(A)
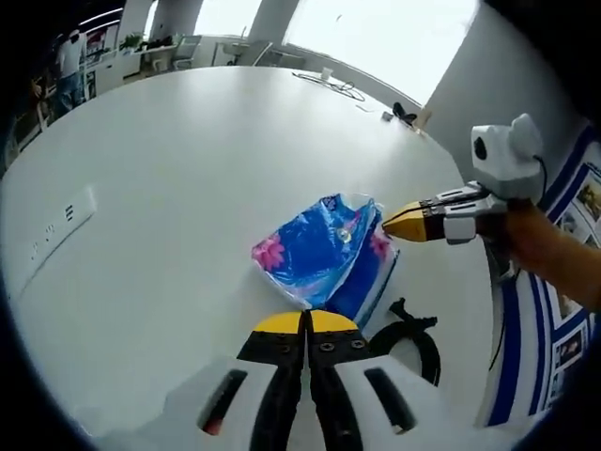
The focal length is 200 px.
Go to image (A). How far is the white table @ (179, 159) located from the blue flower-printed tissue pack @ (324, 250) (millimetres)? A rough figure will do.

208 millimetres

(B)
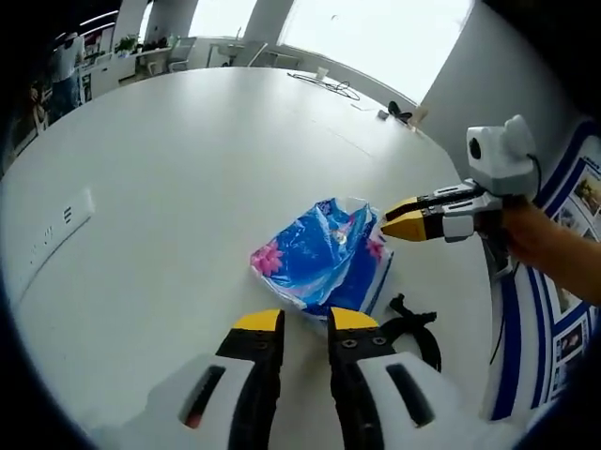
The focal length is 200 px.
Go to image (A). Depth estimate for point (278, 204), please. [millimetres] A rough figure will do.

212 millimetres

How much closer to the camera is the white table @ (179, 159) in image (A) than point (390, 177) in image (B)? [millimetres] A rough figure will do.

167 millimetres

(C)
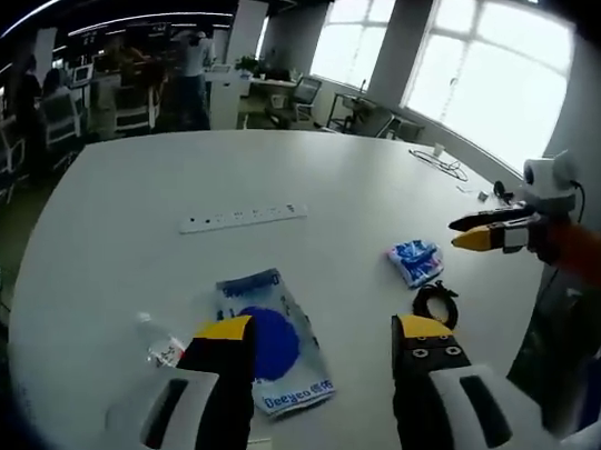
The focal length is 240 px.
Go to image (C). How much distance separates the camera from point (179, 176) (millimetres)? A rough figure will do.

572 millimetres

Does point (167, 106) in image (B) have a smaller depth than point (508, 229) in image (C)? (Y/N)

N

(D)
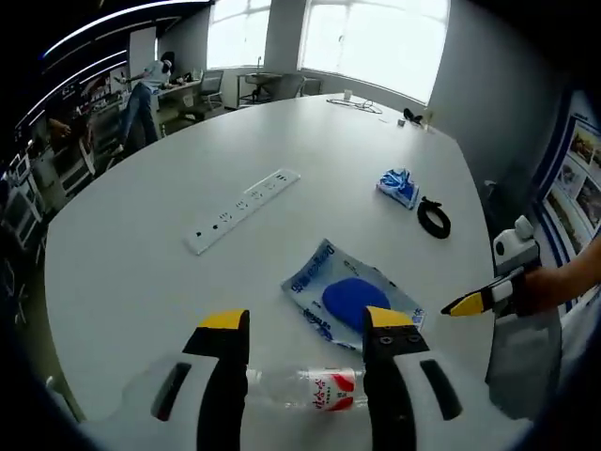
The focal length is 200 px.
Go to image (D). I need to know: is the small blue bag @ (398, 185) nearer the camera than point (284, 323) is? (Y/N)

N

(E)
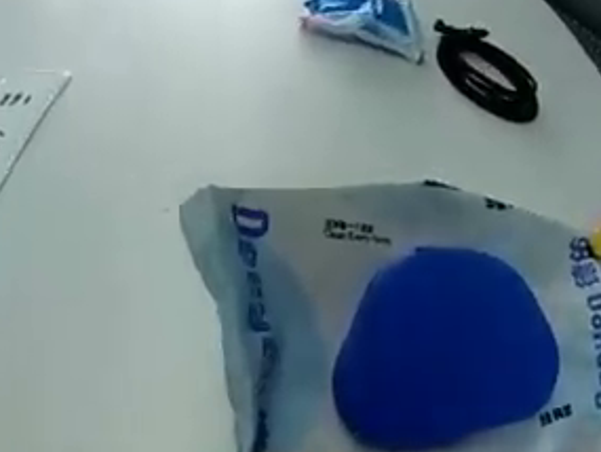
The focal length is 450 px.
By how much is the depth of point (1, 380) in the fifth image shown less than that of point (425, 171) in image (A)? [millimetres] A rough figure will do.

341 millimetres

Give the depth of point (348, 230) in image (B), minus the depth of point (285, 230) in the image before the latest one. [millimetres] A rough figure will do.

-164 millimetres

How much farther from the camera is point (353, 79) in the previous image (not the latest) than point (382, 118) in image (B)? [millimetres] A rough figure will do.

1106 millimetres

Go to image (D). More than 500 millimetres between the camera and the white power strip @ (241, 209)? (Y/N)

N

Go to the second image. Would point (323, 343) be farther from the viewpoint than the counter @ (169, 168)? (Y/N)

N

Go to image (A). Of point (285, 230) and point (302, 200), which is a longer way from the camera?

point (302, 200)

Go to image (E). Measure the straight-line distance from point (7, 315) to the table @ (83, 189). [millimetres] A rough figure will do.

83 millimetres

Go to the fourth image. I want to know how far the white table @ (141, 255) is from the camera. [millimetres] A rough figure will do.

263 millimetres

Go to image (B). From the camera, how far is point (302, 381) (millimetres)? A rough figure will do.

112 millimetres

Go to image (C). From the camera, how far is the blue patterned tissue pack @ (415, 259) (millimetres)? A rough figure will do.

452 millimetres

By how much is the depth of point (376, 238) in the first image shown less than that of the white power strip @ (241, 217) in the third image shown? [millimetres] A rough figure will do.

323 millimetres

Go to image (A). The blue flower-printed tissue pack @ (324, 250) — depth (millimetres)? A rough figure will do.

155 millimetres

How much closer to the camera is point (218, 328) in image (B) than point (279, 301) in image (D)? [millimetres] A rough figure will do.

140 millimetres

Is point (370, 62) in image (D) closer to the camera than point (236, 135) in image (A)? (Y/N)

N

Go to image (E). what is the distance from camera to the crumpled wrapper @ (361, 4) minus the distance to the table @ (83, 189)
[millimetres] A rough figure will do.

140 millimetres

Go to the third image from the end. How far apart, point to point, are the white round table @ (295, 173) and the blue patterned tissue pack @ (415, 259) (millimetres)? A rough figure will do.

428 millimetres

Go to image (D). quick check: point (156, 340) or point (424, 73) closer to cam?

point (156, 340)

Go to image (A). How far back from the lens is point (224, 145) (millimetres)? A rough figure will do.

248 millimetres

